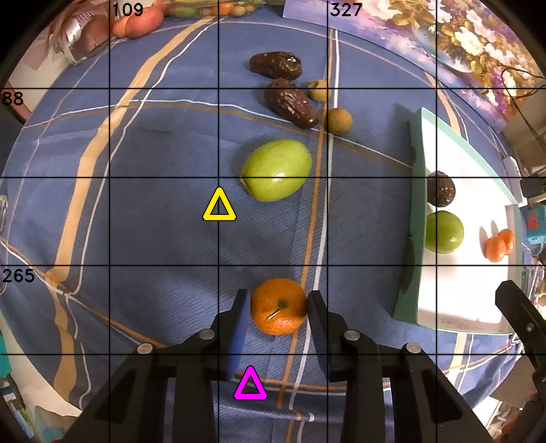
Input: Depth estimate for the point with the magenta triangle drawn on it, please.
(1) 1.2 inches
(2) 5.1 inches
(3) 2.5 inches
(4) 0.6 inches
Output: 2
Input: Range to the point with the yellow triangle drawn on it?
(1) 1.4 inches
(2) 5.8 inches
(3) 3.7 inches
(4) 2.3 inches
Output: 2
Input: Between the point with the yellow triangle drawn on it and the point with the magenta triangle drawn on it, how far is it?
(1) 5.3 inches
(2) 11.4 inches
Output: 1
